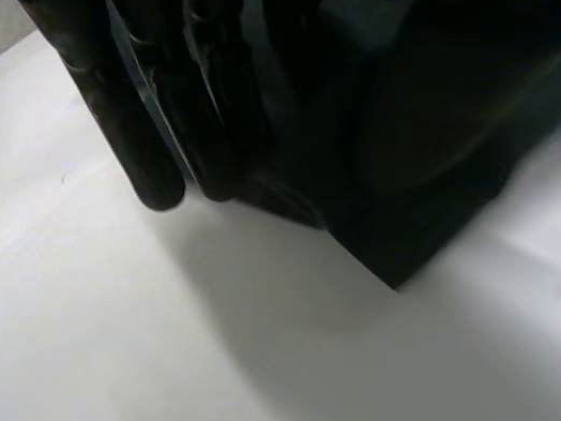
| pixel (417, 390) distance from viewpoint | 132 mm |
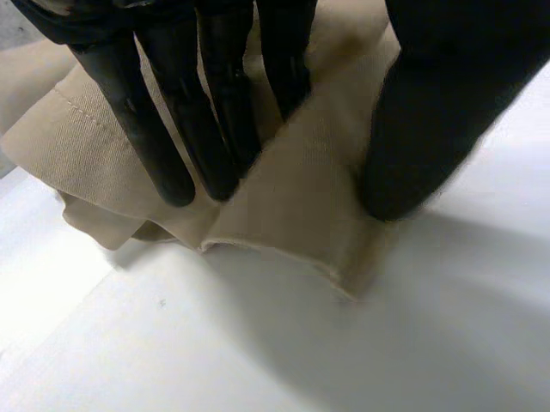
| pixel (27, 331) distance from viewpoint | 183 mm |
